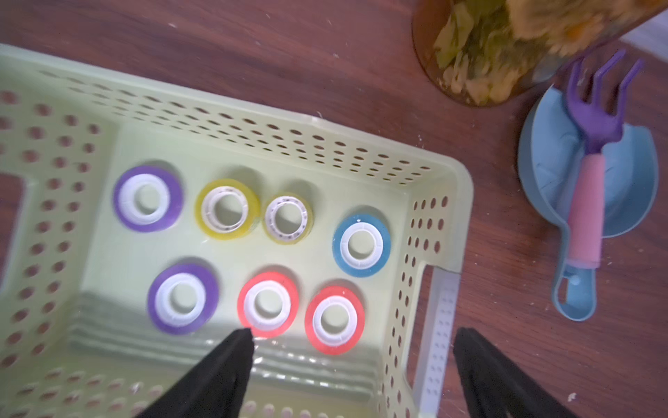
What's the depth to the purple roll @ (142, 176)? I'd say 8.0 in.
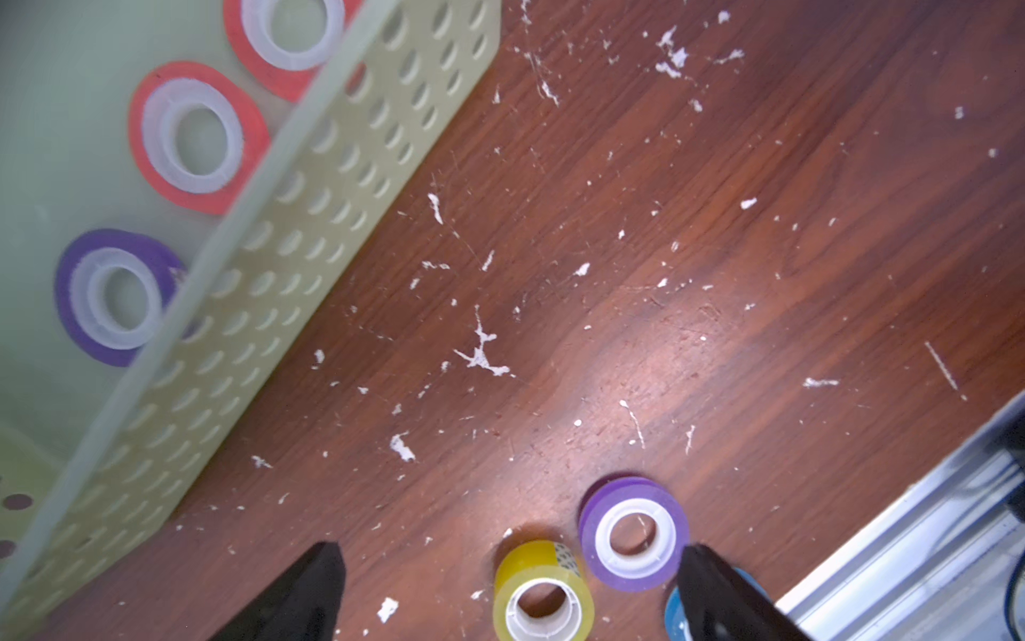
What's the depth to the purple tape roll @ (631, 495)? I'd say 6.9 in.
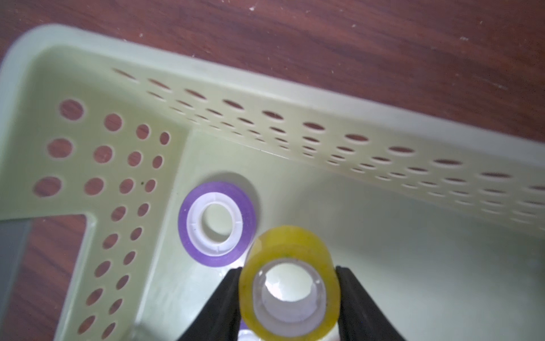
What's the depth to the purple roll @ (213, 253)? I'd say 5.3 in.
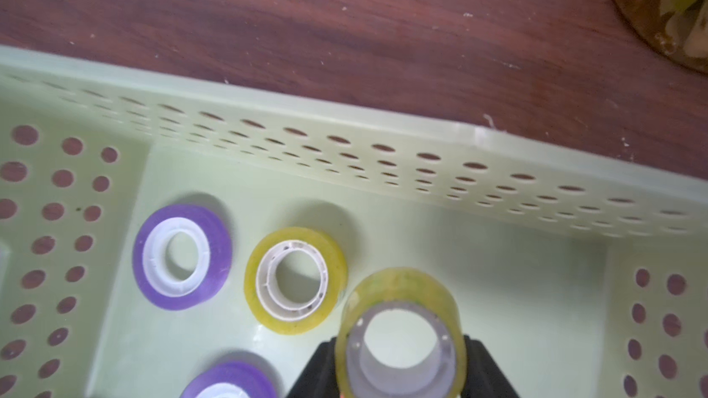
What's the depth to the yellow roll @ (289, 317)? I'd say 5.7 in.
